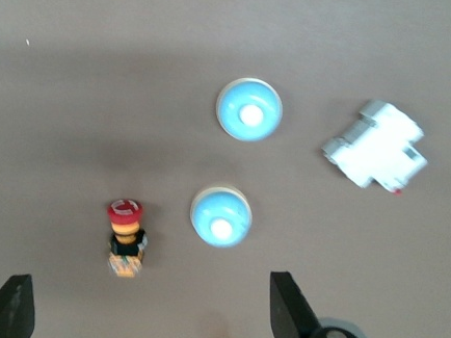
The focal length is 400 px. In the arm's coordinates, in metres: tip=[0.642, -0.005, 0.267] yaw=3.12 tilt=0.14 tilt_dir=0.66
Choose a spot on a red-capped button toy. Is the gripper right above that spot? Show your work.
Red-capped button toy: at (124, 212)
Where the gripper would land: (192, 138)
Offset right in the image ≈ -0.069 m
Offset up in the image ≈ -0.074 m
Image right, in the arm's axes = (cos(yaw), sin(yaw)) = (cos(3.12), sin(3.12)) = (-1.000, 0.022)
Image up, in the arm's axes = (-sin(yaw), cos(yaw)) = (-0.022, -1.000)
Move = offset right × image right + offset up × image up = -0.069 × (-1.000, 0.022) + (-0.074) × (-0.022, -1.000) = (0.071, 0.072) m
New position = tip + move = (0.642, -0.005) + (0.071, 0.072) = (0.713, 0.067) m
Length of the move = √(0.071² + 0.072²) = 0.101 m
Lined up (within 0.02 m)? 0.101 ≥ 0.02, so no
